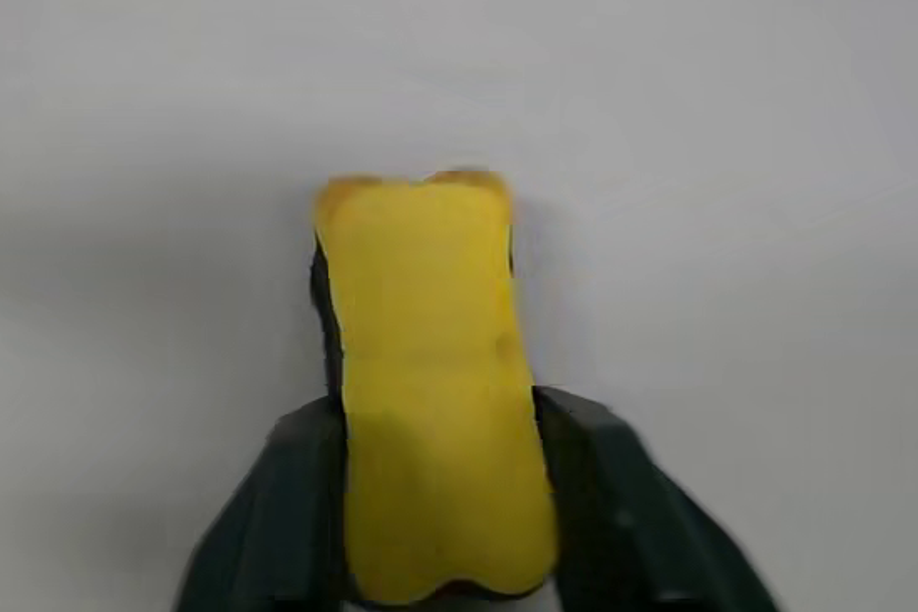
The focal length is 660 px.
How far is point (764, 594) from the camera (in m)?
0.063
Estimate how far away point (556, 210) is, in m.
0.131
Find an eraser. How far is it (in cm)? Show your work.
Position in the image: (433, 378)
Opposite edges: (407, 181), (456, 584)
Size in the image = √((456 − 407)² + (584 − 181)²) = 406 px
Physical size ≈ 6.1 cm
Distance from the camera = focal length × physical size ÷ size in the image = 660 × 6.1 ÷ 406 = 9.9 cm
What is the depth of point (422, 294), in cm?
9.9
